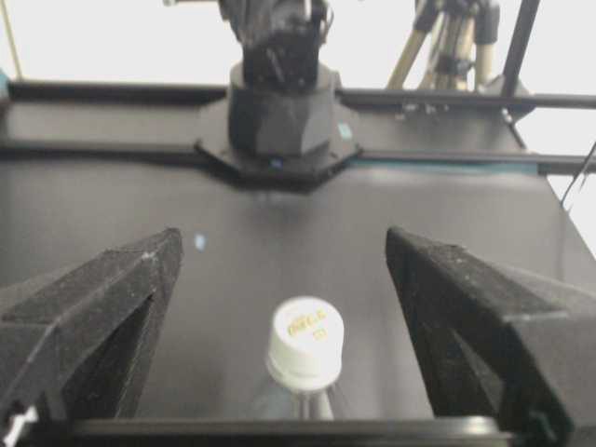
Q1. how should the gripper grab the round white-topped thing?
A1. Center it, close gently on its sides

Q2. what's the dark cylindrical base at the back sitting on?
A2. It's on the far side of the dark table.

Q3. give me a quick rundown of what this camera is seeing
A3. Two dark gripper fingers are open over a dark gray tabletop, with a round white-topped object with orange-yellow lettering between them. Toward the back is a dark cylindrical base with a machine-like structure on it, and some tan legs or poles show at the upper right. The background behind the table is very bright.

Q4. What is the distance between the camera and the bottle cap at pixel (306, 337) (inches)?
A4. around 8.3 inches

